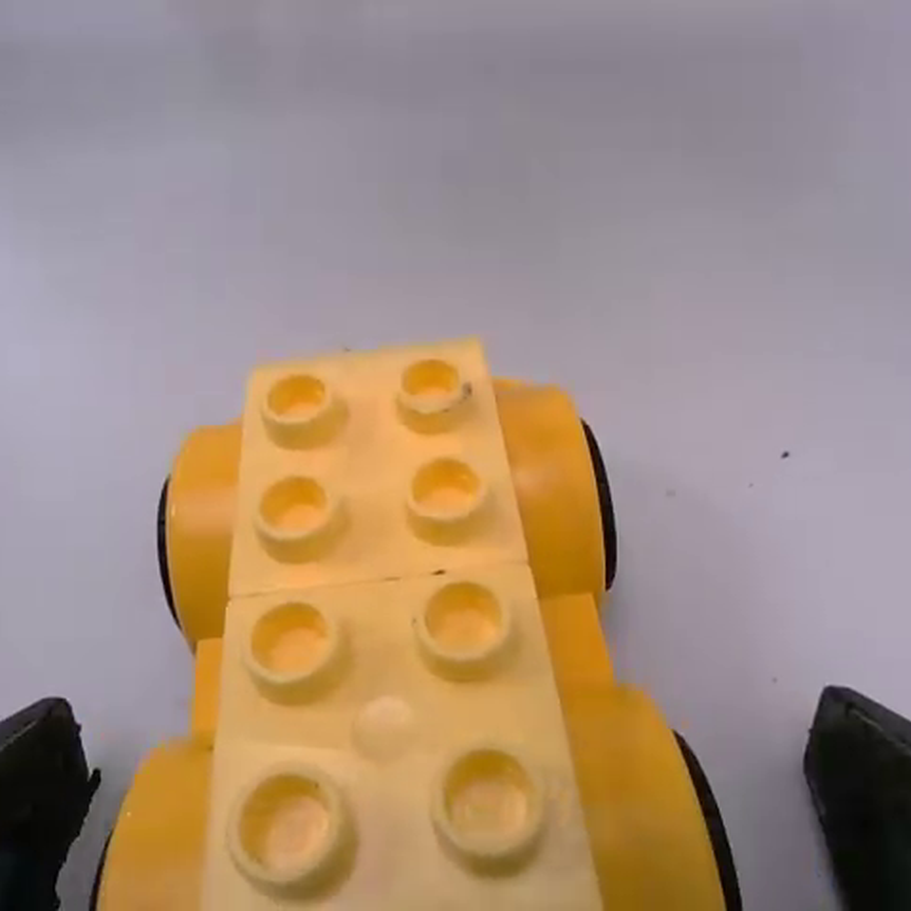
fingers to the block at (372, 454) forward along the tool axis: 0.9 centimetres
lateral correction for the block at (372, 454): left 0.9 centimetres
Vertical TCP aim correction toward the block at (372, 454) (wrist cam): up
